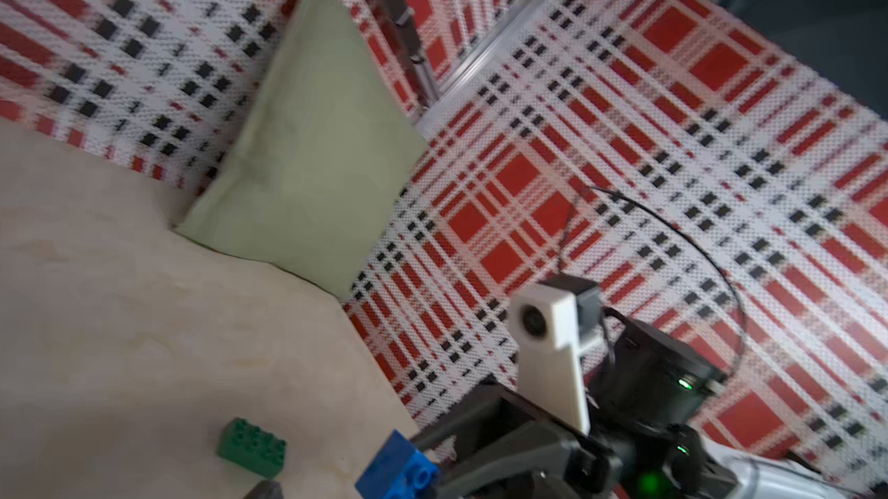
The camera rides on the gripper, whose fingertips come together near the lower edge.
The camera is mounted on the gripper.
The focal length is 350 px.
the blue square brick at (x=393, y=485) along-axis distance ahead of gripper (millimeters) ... 42
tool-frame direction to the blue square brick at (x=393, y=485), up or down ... down
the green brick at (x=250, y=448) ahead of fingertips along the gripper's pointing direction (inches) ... 7.1
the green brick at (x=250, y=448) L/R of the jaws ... left
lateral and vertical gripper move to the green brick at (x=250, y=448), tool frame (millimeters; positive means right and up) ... (-150, -186)
